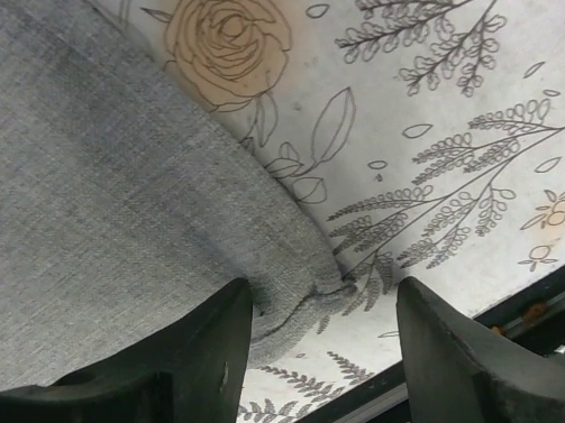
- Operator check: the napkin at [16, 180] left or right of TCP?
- Left
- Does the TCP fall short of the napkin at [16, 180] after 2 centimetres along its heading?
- No
